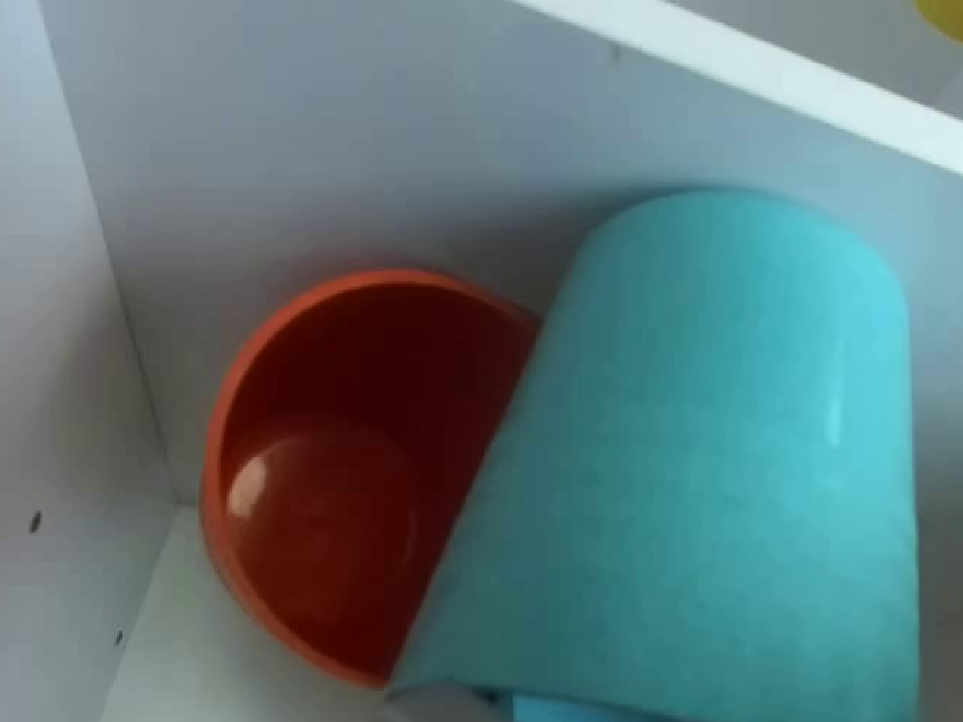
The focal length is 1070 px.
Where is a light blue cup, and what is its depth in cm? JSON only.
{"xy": [670, 593], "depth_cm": 13.2}
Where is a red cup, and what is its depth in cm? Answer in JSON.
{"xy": [370, 381], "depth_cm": 23.3}
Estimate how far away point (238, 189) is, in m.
0.192
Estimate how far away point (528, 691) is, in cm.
12.9
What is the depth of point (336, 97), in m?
0.165
